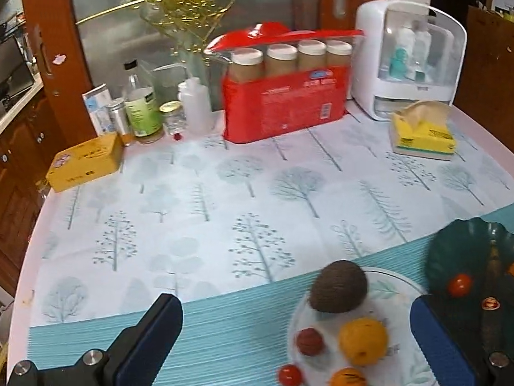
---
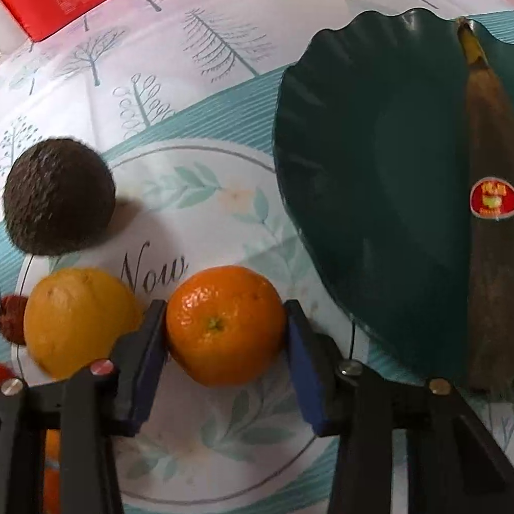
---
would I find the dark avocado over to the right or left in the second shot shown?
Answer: Left.
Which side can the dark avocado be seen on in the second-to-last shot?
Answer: Right.
